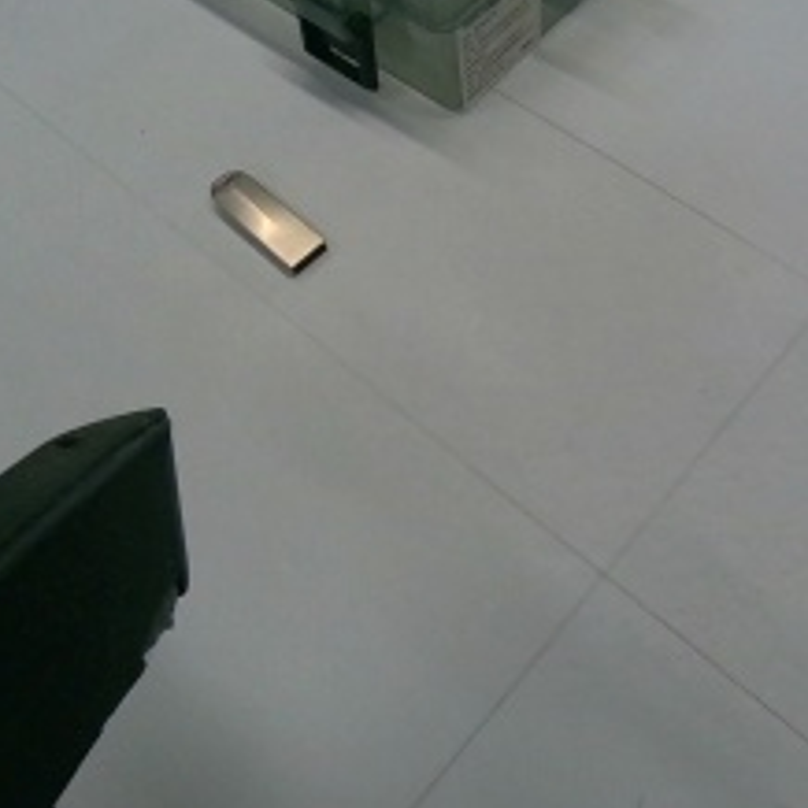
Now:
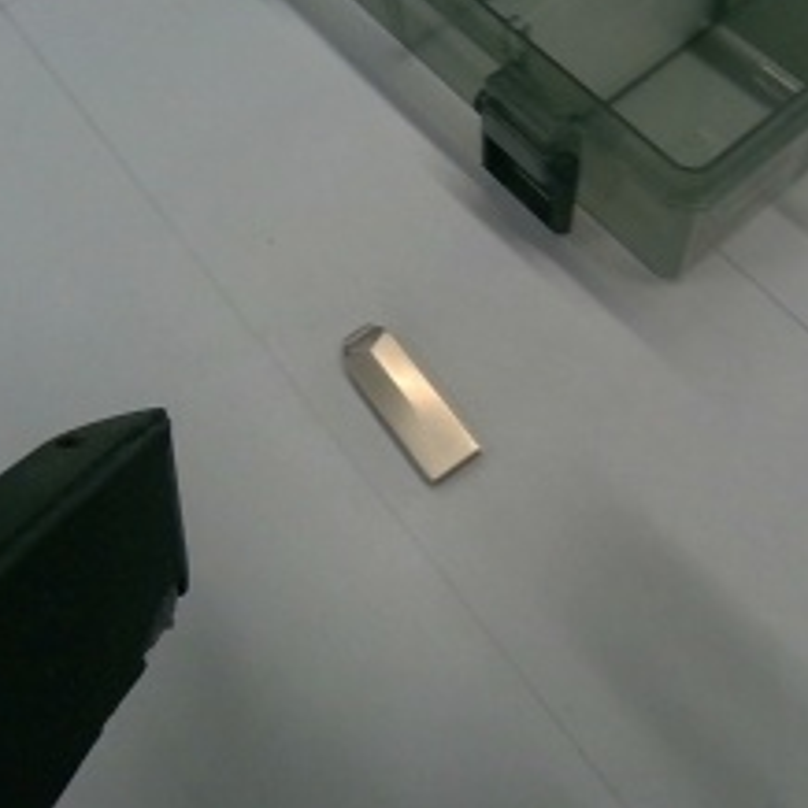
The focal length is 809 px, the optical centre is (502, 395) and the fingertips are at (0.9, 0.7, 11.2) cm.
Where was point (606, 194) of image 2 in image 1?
[401, 57]
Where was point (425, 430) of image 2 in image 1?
[282, 234]
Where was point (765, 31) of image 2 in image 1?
out of view
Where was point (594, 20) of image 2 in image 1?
out of view
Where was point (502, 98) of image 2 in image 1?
out of view
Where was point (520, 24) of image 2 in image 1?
out of view
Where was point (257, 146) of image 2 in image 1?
[123, 66]
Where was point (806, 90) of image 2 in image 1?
out of view
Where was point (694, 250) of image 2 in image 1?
[469, 77]
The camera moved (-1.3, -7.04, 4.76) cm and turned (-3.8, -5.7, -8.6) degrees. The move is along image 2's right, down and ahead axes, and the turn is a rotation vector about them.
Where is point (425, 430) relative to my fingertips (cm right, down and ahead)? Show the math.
Match in image 1: (282, 234)
Lens distortion: small
With the camera's turn undone = (282, 234) rotated by (3.8, 5.7, 8.6) degrees = (393, 156)
Parallax in y = 156 - 430 = -274 px
Pixels from centre = 156 - 395 = -239 px
Depth = (focal length * move down - pixels from centre * move ahead) / parallax = (809 * (-7.04) - (-239) * 4.76) / (-274) = (-5695.36 - (-1137.64)) / (-274) = -4557.72 / (-274) = 16.6 cm
Right of the camera = (x - centre x) * depth / focal length = (425 - 502) * 16.6 / 809 = -1.6 cm
Down from the camera = (y - centre y) * depth / focal length = (430 - 395) * 16.6 / 809 = 0.7 cm
From the fingertips = (right, down, depth) - fingertips = (-1.6, 0.7, 16.6) - (0.9, 0.7, 11.2) = (-2.5, 0.0, 5.4) cm
Is that point where the fingertips would close? no
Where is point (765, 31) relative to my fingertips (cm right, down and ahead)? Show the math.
Match in image 1: out of view, so can't triangulate
Depth by eye ~ 19.3 cm
Right of the camera = (x - centre x) * depth / focal length = (765 - 502) * 19.3 / 809 = 6.3 cm
Down from the camera = (y - centre y) * depth / focal length = (31 - 395) * 19.3 / 809 = -8.7 cm
From the fingertips = (right, down, depth) - fingertips = (6.3, -8.7, 19.3) - (0.9, 0.7, 11.2) = (5.4, -9.4, 8.1) cm
Is that point where the fingertips would close? no
